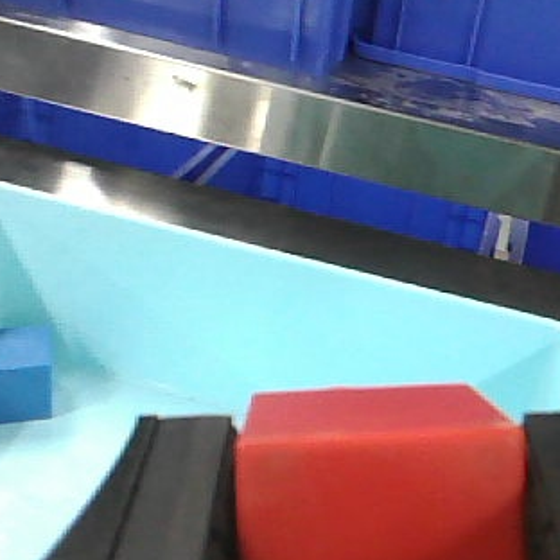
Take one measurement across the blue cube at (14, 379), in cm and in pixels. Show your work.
True span ≈ 4.7 cm
Edge pixels: (14, 327), (14, 420)
Span in the image = 420 - 327 = 93 px
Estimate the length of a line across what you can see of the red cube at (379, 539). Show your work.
True span ≈ 3.3 cm
Edge pixels: (239, 539), (523, 539)
Span in the image = 523 - 239 = 284 px
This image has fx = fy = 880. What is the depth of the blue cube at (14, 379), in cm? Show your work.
Distance from the camera = focal length × true span / span in the image = 880 × 4.7 / 93 = 44.5 cm
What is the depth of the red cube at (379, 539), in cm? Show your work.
Distance from the camera = focal length × true span / span in the image = 880 × 3.3 / 284 = 10.2 cm
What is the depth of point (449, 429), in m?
0.10
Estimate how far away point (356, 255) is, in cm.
65.6
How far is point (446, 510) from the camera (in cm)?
10.3
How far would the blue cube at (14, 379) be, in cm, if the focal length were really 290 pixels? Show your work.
Distance from the camera = focal length × true span / span in the image = 290 × 4.7 / 93 = 14.7 cm
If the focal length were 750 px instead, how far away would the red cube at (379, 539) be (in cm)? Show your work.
Distance from the camera = focal length × true span / span in the image = 750 × 3.3 / 284 = 8.7 cm
